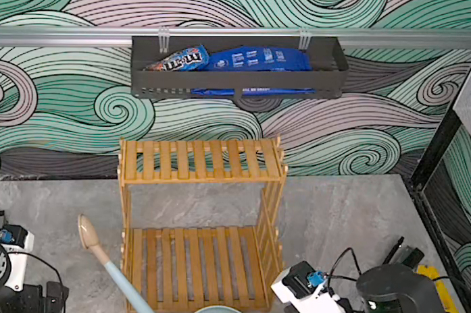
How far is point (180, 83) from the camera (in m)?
0.918
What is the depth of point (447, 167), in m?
1.171
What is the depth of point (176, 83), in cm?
91.6
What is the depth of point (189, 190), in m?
1.217
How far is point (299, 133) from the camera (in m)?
1.180
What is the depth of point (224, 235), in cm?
109.6
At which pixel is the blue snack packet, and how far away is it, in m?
(295, 59), 0.940 m
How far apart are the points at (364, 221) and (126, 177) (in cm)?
62.0
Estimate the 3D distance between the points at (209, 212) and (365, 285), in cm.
67.3
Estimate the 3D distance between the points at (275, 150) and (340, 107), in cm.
32.9
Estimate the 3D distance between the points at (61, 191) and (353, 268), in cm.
70.4
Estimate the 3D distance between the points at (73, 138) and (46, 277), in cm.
36.5
